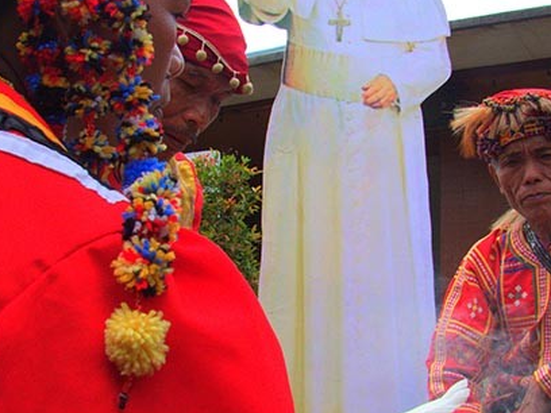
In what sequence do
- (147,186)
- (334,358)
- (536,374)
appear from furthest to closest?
(334,358), (536,374), (147,186)

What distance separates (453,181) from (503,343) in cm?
570

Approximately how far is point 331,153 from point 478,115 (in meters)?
1.12

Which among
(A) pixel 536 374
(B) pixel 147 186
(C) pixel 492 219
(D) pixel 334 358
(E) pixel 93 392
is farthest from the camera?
(C) pixel 492 219

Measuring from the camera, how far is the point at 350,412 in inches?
182

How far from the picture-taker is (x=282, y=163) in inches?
193

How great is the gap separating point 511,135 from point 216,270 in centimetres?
278

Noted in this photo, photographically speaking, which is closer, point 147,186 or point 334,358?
point 147,186

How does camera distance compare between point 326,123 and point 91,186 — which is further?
point 326,123

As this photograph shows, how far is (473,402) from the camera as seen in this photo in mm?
3624

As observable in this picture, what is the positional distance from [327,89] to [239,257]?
7.17ft

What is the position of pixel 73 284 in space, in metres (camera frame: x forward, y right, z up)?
(1.06, -0.25, -0.10)

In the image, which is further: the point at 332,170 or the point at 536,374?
the point at 332,170

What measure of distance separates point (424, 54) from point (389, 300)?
1423mm

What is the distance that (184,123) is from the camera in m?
3.57

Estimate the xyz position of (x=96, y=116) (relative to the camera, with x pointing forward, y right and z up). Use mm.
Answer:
(1470, -304, 153)

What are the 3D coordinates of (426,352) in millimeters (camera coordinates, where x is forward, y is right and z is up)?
(4686, 842, -818)

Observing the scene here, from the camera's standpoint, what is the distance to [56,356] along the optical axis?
40.2 inches

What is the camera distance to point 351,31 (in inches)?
191

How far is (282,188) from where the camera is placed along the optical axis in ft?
16.0

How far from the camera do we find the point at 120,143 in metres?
1.47

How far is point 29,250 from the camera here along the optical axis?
1.05 m

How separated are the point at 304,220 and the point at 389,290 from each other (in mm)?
623
